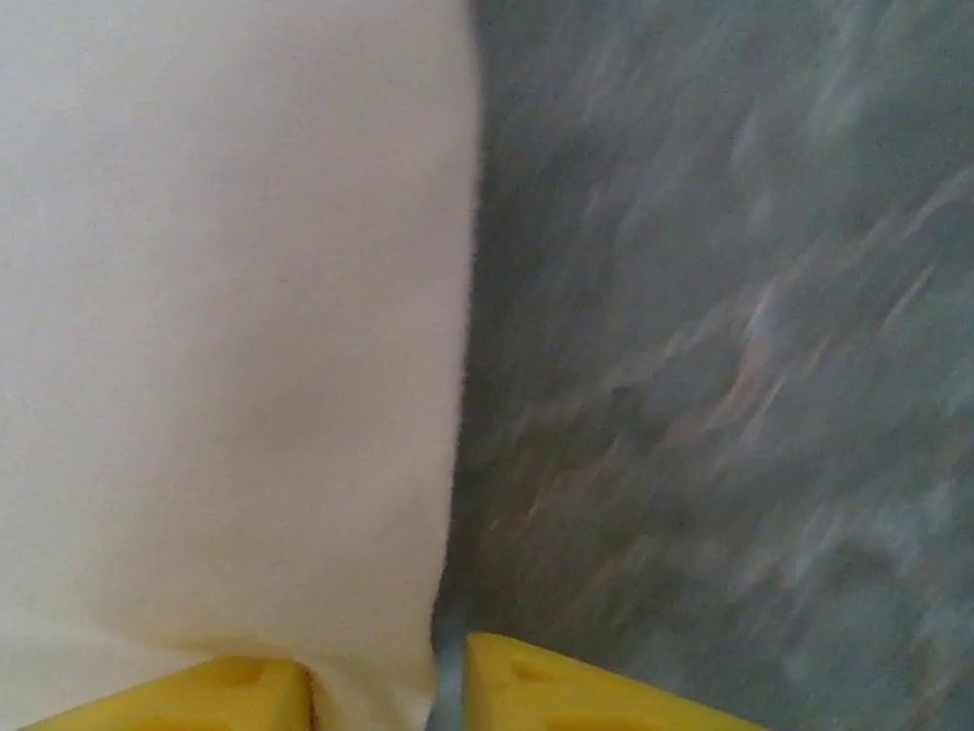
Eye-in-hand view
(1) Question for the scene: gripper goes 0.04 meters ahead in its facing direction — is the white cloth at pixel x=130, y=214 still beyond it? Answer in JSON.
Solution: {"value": false}
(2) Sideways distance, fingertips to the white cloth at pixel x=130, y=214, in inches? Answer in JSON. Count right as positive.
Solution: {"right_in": -1.3}
